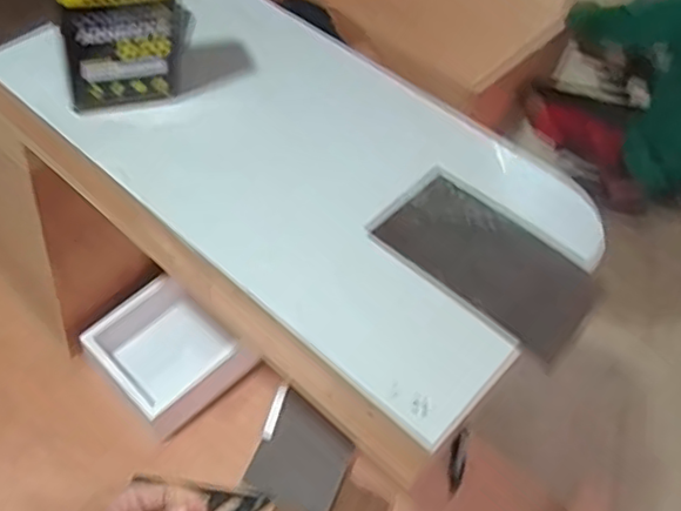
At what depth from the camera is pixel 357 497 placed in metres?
1.56

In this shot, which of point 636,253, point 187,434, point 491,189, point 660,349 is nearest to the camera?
point 491,189

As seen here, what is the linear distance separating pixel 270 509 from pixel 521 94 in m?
1.81

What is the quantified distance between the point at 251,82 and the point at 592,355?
51.51 inches

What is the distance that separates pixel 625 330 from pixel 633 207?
22.77 inches

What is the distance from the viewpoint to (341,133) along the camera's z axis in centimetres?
120.0

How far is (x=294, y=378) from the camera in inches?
67.07

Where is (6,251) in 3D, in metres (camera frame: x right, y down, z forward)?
(-0.870, -0.009, 1.740)

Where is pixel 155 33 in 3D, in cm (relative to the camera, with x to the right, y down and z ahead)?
(-26.2, -31.2, 96.1)

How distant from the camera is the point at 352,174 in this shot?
1.22 meters

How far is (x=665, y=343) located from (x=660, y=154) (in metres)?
0.64

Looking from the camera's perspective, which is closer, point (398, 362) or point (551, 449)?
point (398, 362)

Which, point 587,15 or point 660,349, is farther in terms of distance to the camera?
point 587,15

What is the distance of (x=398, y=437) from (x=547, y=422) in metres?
0.52

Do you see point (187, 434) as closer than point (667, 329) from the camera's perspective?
Yes

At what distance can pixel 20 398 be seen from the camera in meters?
1.56

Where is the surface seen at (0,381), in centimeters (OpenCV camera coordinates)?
(-80.9, 29.8, 159.5)

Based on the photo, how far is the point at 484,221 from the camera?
3.387ft

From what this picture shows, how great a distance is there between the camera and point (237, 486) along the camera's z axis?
5.068 ft

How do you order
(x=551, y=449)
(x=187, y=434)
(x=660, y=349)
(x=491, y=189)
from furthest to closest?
1. (x=660, y=349)
2. (x=551, y=449)
3. (x=187, y=434)
4. (x=491, y=189)

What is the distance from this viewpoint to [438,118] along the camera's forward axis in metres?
1.20

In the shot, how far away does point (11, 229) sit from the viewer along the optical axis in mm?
1723

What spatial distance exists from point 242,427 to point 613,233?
1.42 meters
